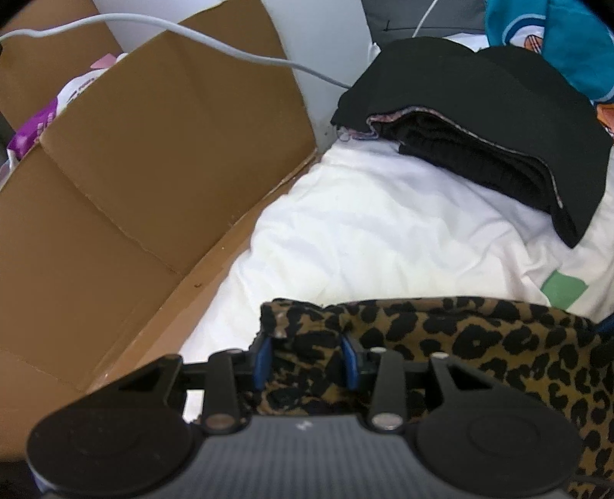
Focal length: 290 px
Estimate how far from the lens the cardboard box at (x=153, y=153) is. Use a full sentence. The range from the camera to the cardboard box at (x=153, y=153) is 20.6 cm.
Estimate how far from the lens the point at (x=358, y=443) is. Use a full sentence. The range from the camera to the point at (x=358, y=443) is 5.2 cm.
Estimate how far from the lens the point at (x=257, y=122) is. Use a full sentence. The range from the camera to the point at (x=257, y=122) is 26.0 cm.
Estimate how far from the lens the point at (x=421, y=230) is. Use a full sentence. The range from the camera to the point at (x=421, y=230) is 21.0 cm.
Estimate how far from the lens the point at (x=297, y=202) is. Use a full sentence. The range from the camera to the point at (x=297, y=202) is 24.9 cm.
